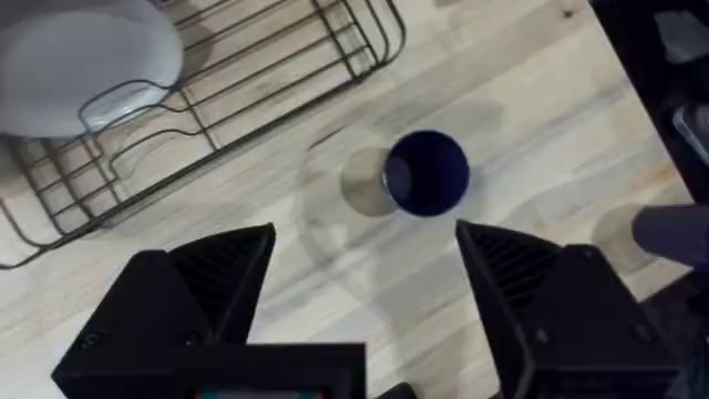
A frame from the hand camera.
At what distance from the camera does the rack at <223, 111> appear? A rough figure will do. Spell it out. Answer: forty-three centimetres
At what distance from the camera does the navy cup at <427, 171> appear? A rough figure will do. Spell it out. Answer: forty-two centimetres
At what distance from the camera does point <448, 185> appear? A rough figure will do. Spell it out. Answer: thirty-eight centimetres
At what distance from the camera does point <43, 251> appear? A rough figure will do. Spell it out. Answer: thirty-seven centimetres
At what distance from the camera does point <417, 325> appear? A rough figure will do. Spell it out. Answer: forty-six centimetres
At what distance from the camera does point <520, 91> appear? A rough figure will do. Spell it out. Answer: forty-six centimetres
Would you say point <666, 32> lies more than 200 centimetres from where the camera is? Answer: no
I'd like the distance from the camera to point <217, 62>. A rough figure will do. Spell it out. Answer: forty-three centimetres
